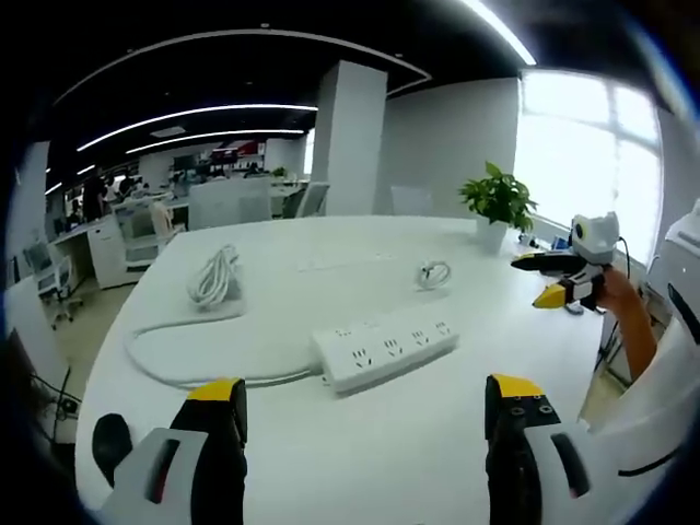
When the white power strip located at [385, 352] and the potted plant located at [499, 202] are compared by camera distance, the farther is the potted plant.
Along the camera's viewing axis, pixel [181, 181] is 3.450 meters out.
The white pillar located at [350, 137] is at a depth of 2.311 meters.
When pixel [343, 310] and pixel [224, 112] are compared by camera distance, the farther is pixel [224, 112].
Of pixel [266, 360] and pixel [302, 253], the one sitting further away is pixel [302, 253].
